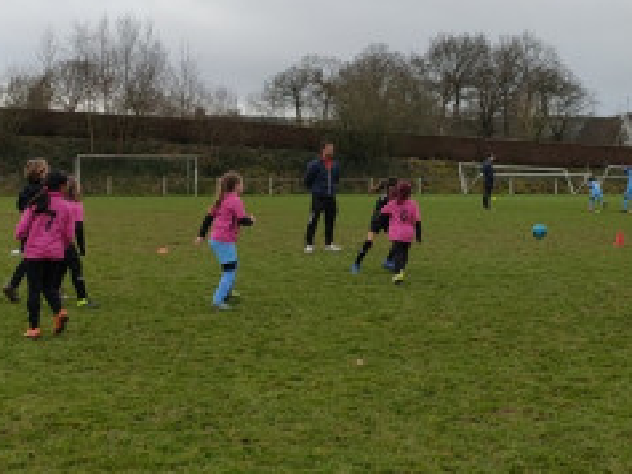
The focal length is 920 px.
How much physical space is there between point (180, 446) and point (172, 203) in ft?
95.9

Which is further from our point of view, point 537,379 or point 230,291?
point 230,291

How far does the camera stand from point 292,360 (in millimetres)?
8619

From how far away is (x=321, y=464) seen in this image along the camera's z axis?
5847 millimetres

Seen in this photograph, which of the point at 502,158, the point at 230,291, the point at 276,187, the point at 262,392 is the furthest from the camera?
the point at 502,158

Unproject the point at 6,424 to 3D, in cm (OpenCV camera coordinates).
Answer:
(-218, 132, 680)

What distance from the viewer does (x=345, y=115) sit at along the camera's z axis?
173ft

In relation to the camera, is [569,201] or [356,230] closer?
[356,230]

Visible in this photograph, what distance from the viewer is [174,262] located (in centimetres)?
1605

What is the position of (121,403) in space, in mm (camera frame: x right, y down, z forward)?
(-1486, 1276, 7314)

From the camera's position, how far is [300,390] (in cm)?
760

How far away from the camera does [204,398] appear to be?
741 cm

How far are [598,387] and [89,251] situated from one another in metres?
12.0

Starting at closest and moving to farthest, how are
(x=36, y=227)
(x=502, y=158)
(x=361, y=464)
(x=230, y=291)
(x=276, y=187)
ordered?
(x=361, y=464)
(x=36, y=227)
(x=230, y=291)
(x=276, y=187)
(x=502, y=158)

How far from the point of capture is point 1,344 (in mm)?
9462

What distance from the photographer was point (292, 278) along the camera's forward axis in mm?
13960

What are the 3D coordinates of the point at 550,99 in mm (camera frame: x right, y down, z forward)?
(19664, -11479, 74701)

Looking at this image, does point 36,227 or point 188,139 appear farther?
point 188,139

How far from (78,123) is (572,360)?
45539 millimetres

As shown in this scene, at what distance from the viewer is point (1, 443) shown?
6.38 meters

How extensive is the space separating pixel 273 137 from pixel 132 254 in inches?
1418

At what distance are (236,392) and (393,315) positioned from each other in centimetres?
371

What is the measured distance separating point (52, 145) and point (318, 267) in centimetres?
3714
